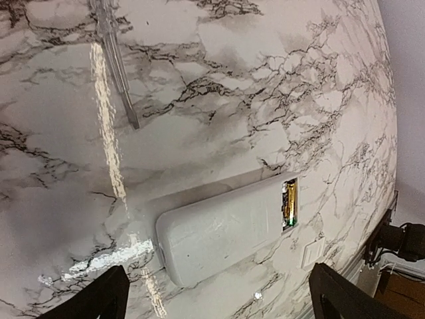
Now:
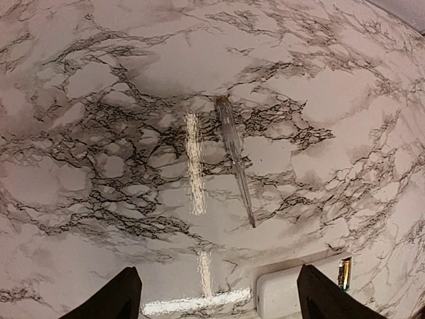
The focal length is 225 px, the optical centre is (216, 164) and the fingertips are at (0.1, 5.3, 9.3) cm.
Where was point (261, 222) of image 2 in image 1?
[150, 121]
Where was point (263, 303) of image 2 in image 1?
[173, 260]
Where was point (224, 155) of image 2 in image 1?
[86, 15]
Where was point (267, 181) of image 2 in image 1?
[157, 54]
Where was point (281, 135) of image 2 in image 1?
out of view
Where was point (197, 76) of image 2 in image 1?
out of view
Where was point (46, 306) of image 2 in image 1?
out of view
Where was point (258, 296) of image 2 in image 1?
[162, 250]
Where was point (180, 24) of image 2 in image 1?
out of view
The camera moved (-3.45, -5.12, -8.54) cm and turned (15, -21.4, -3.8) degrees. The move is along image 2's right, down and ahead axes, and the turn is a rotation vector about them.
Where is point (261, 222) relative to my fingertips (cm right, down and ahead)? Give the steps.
Same point in image 1: (150, 121)
Lens distortion: too large to triangulate
Estimated depth ≈ 22.2 cm
Right of the camera ≈ 4.6 cm
Down from the camera ≈ 6.0 cm
From the fingertips = (right, down, depth) − fingertips = (4.6, 6.0, 22.2) − (0.1, 5.3, 9.3) = (4.5, 0.7, 12.9) cm
Between the fingers? no
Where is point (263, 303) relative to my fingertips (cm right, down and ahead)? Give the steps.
Same point in image 1: (173, 260)
Lens distortion: too large to triangulate
Estimated depth ≈ 19.5 cm
Right of the camera ≈ 4.8 cm
Down from the camera ≈ 14.1 cm
From the fingertips = (right, down, depth) − fingertips = (4.8, 14.1, 19.5) − (0.1, 5.3, 9.3) = (4.7, 8.8, 10.2) cm
Between the fingers? no
